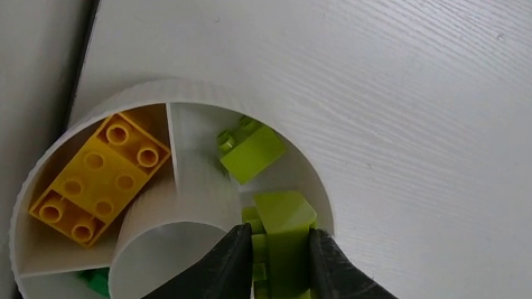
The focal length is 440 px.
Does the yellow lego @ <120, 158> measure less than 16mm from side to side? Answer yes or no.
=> no
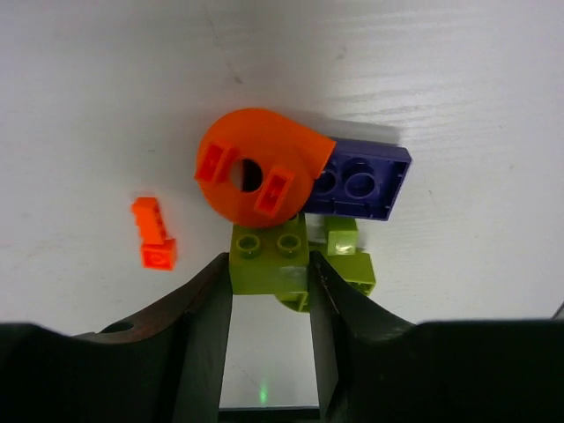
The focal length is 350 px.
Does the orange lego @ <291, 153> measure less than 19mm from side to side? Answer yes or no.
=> no
